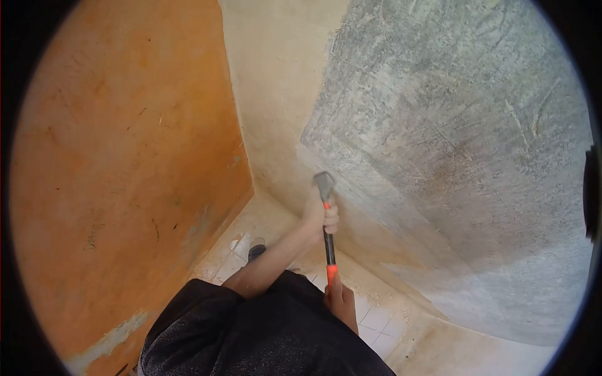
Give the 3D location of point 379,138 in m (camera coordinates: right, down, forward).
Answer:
(0.095, -0.072, 0.226)

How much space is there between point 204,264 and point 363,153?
1.343m

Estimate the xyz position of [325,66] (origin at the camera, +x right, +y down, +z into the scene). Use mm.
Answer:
(23, -142, 180)

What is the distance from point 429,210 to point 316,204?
0.221 m

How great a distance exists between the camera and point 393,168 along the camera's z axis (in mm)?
257

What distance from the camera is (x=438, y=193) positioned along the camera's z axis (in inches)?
8.78

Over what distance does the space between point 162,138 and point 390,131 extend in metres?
0.349

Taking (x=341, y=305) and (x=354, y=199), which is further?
(x=354, y=199)

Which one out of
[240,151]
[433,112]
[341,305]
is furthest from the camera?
[240,151]

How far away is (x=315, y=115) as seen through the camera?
0.893 ft

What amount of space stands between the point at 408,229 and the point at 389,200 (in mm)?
103

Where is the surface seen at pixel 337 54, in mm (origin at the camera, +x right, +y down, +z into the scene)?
(33, -142, 155)

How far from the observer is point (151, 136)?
0.227 meters

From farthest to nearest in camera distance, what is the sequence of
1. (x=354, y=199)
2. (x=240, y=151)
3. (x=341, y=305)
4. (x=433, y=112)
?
1. (x=240, y=151)
2. (x=354, y=199)
3. (x=341, y=305)
4. (x=433, y=112)

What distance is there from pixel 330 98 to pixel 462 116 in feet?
0.518

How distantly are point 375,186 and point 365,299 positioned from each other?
1501 millimetres

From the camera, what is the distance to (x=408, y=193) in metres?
0.278

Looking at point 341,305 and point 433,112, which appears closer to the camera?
point 433,112

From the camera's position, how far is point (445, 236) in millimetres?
290

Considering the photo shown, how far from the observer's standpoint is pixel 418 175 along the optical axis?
227mm

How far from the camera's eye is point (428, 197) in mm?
246

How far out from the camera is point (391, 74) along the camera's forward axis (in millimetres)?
140
